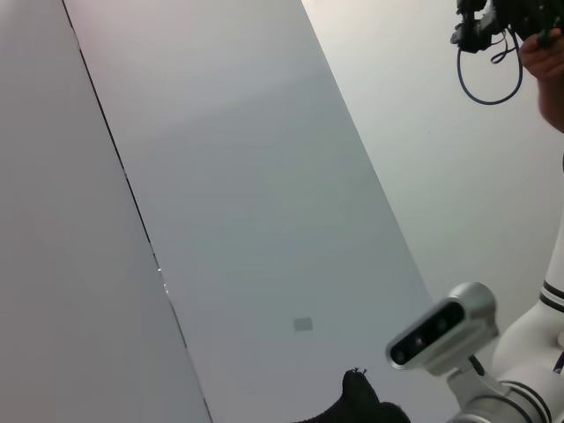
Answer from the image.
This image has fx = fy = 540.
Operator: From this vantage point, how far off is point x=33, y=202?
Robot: 28.4 in.
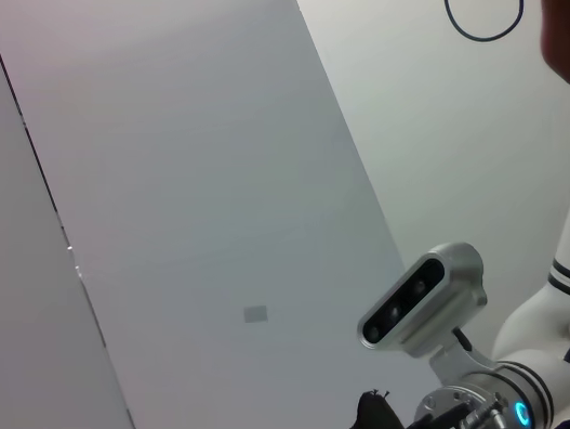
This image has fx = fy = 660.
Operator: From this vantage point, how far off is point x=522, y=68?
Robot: 53.4 in.
